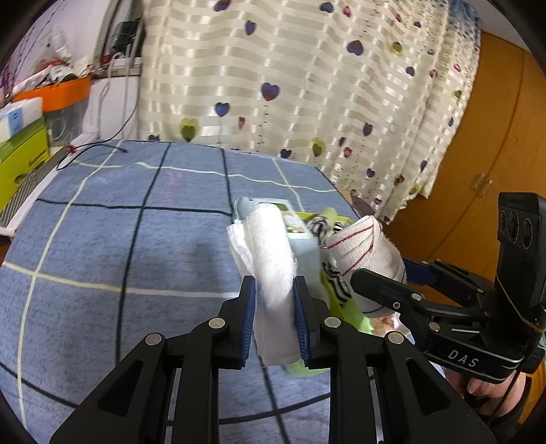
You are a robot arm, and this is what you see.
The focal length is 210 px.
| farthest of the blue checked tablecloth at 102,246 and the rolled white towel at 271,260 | the blue checked tablecloth |
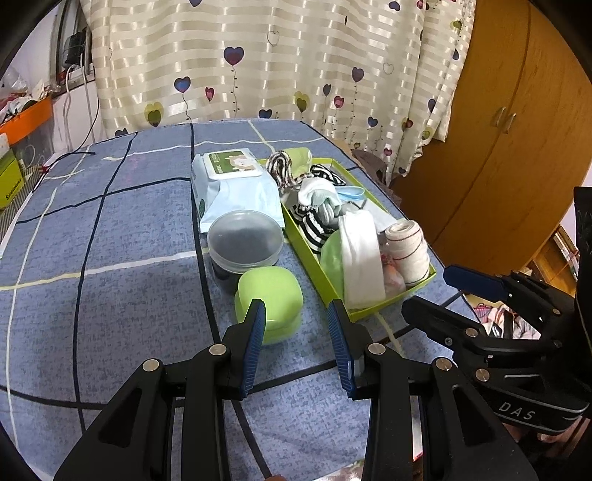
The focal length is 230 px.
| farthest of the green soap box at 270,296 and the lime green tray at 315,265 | the lime green tray |
